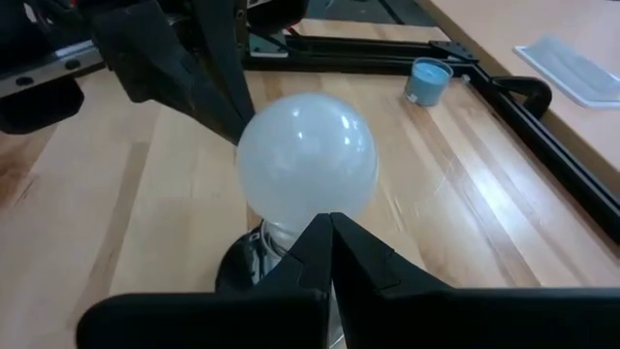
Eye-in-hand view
(1) Going sideways from the left border of the picture to the blue candle, would the path cross the bulb's horizontal position? Return JSON.
Solution: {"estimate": "yes"}
(2) Suppose a laser rangefinder on the camera measures both. Which reflection returns sooner, the bulb or the blue candle? Return JSON.
Solution: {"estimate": "the bulb"}
(3) Relative to the bulb, does the blue candle belong to the background or the foreground of the shot? Return JSON.
Solution: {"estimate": "the background"}
(4) When the blue candle is dragged toward the photo's centre, which side of it trails, right or left? Return JSON.
Solution: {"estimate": "right"}
